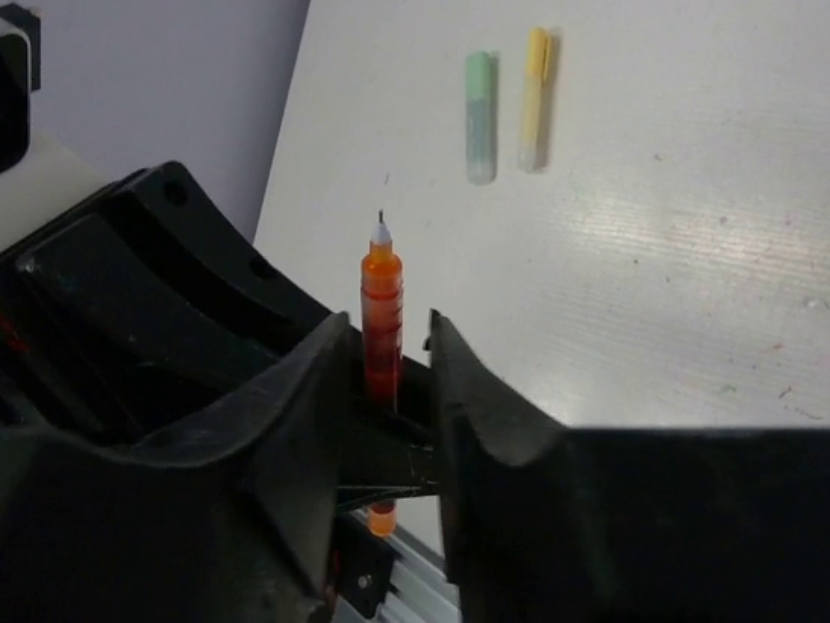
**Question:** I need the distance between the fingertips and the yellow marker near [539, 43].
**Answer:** About 407 mm

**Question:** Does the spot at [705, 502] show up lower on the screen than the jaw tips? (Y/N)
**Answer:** Y

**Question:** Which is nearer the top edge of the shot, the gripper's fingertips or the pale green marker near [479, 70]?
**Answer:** The pale green marker near [479, 70]

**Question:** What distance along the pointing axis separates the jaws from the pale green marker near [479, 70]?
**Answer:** About 388 mm

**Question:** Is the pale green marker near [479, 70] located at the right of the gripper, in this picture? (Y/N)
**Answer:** Y

